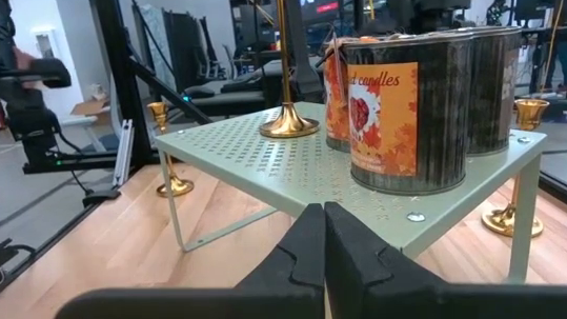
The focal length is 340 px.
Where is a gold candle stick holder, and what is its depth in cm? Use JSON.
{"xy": [498, 219], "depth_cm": 44.0}
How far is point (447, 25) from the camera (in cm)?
46.6
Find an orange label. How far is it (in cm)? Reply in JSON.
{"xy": [383, 83], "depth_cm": 17.0}
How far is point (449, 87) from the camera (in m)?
0.168
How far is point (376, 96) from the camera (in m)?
0.175
